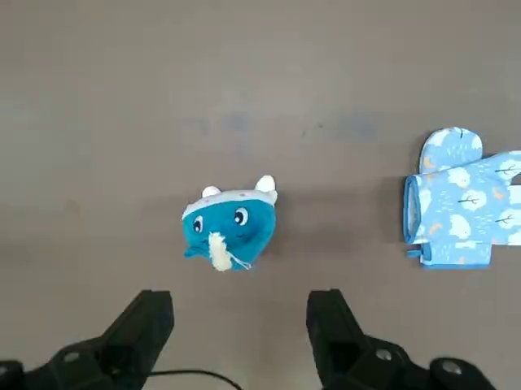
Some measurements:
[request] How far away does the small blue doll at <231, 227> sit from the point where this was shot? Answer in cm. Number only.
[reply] 41.9
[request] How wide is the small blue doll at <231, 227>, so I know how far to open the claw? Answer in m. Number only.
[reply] 0.136
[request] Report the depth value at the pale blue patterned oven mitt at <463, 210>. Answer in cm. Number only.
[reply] 55.2
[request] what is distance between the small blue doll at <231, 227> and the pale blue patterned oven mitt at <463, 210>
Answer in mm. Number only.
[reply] 419
